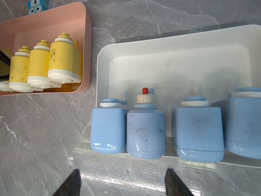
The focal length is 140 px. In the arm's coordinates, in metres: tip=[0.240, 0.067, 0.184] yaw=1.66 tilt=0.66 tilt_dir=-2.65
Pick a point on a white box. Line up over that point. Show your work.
White box: at (184, 37)
Where the gripper would land: (142, 150)
Offset right in the image ≈ 0.064 m
Offset up in the image ≈ 0.163 m
Image right, in the arm's axes = (cos(yaw), sin(yaw)) = (cos(1.66), sin(1.66)) = (-0.089, 0.996)
Image up, in the arm's axes = (-sin(yaw), cos(yaw)) = (-0.996, -0.089)
Move = offset right × image right + offset up × image up = 0.064 × (-0.089, 0.996) + 0.163 × (-0.996, -0.089) = (-0.168, 0.049) m
New position = tip + move = (0.240, 0.067) + (-0.168, 0.049) = (0.072, 0.116) m
Length of the move = √((-0.168)² + 0.049²) = 0.175 m
Lined up before the move (within 0.02 m)? 0.175 ≥ 0.02, so no
